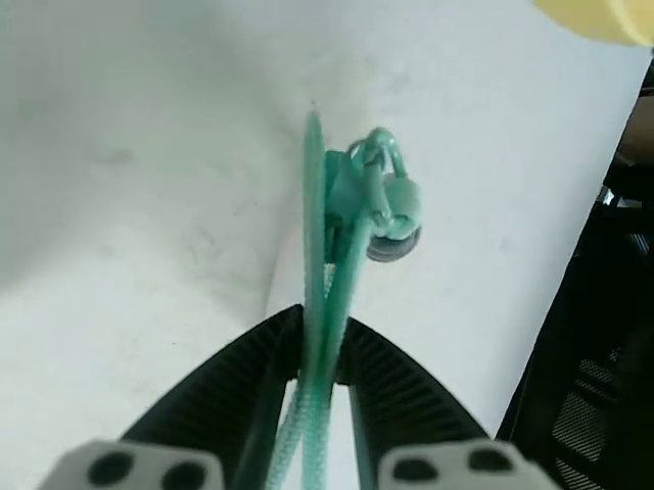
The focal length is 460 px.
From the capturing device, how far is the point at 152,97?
0.237m

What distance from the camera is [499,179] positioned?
1.374ft

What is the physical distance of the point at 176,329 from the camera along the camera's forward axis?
0.282m

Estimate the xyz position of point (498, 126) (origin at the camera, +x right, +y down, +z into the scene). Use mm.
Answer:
(138, -102, 395)

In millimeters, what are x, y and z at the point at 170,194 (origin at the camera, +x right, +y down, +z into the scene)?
(-92, -28, 256)

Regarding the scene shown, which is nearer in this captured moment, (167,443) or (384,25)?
(167,443)

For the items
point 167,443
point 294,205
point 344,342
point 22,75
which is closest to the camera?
point 167,443

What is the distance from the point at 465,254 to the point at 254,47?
0.850 ft

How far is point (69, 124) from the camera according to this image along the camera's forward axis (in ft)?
0.720

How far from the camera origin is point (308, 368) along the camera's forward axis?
12.5cm

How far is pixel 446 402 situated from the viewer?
9.6 cm

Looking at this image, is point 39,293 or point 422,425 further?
point 39,293

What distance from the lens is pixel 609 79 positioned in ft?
1.537

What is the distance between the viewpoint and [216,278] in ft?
0.938

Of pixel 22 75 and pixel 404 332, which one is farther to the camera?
pixel 404 332

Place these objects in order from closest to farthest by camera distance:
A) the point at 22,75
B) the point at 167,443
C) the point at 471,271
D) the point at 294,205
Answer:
the point at 167,443 < the point at 22,75 < the point at 294,205 < the point at 471,271

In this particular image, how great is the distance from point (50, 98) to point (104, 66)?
0.029 meters

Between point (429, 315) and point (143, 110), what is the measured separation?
0.939ft

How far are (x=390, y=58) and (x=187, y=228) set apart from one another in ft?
0.579

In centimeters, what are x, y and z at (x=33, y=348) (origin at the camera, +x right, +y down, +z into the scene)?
(-15.6, 5.3, 23.7)

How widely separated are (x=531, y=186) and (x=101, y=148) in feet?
1.238

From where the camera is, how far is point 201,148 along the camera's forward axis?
0.846 ft
